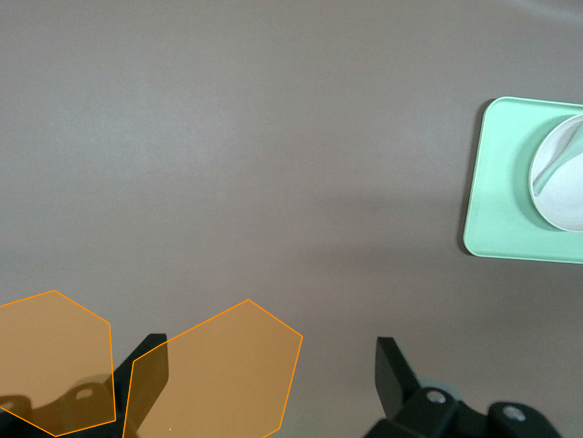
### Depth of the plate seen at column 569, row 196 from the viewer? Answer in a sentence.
The distance between the lens and the plate seen at column 569, row 196 is 59.7 cm.

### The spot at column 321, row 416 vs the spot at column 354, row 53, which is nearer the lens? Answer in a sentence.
Checking the spot at column 321, row 416 against the spot at column 354, row 53, the one with less depth is the spot at column 354, row 53.

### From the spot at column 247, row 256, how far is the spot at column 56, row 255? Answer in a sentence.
The real-world distance between the spot at column 247, row 256 and the spot at column 56, row 255 is approximately 30.5 cm.

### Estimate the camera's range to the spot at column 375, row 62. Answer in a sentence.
The range from the camera to the spot at column 375, row 62 is 55.1 cm.

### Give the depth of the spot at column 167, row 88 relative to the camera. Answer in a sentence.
Relative to the camera, the spot at column 167, row 88 sits at a depth of 53.5 cm.

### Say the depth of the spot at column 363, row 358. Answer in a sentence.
The spot at column 363, row 358 appears at a camera distance of 62.8 cm.

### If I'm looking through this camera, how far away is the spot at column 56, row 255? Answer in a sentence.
The camera is separated from the spot at column 56, row 255 by 56.3 cm.

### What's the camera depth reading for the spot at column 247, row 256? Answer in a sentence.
The camera depth at the spot at column 247, row 256 is 58.5 cm.

